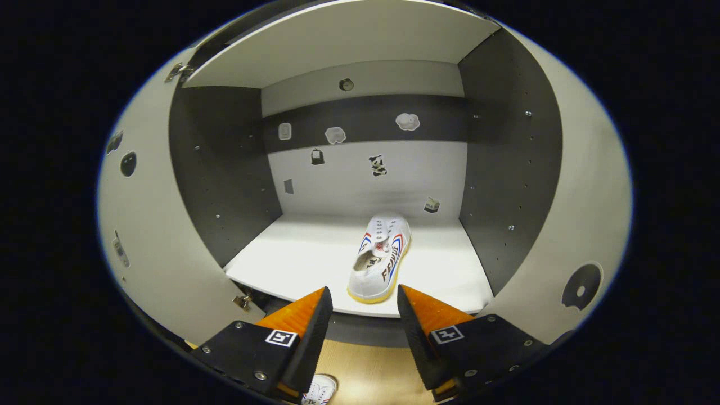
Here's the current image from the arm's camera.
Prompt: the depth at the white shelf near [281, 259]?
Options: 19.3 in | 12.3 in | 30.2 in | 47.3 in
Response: 12.3 in

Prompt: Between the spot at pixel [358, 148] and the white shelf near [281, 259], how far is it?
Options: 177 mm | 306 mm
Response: 306 mm

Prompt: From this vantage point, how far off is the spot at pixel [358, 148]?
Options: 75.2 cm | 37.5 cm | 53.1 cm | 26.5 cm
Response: 37.5 cm

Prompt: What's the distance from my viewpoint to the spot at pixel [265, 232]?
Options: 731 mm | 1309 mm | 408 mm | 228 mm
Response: 408 mm

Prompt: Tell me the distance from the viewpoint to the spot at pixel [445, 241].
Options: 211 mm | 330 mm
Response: 330 mm

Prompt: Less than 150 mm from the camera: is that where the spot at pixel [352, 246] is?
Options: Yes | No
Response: No

